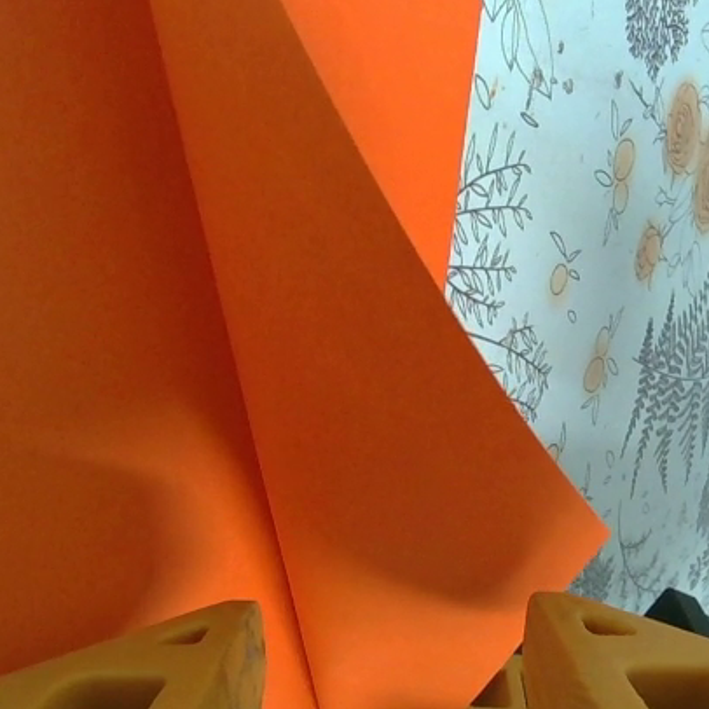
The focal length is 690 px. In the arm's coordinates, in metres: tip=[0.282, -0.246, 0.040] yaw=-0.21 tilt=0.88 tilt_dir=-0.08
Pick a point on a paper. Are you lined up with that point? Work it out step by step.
Paper: pixel (91, 304)
Where the gripper would land if it went straight down: (312, 584)
Offset right in the picture ~ -0.021 m
Offset up in the picture ~ 0.046 m
Picture right, in the arm's axes = (cos(yaw), sin(yaw)) = (cos(-0.21), sin(-0.21)) = (0.978, -0.208)
Picture up, in the arm's axes = (-sin(yaw), cos(yaw)) = (0.208, 0.978)
Move = offset right * picture right + offset up * picture up = -0.021 * (0.978, -0.208) + 0.046 * (0.208, 0.978) = (-0.011, 0.049) m
Target = tip + move = (0.282, -0.246) + (-0.011, 0.049) = (0.271, -0.197) m
Distance to move = sqrt((-0.011)**2 + 0.049**2) = 0.050 m
Lined up (within 0.02 m)? 0.050 >= 0.02, so no
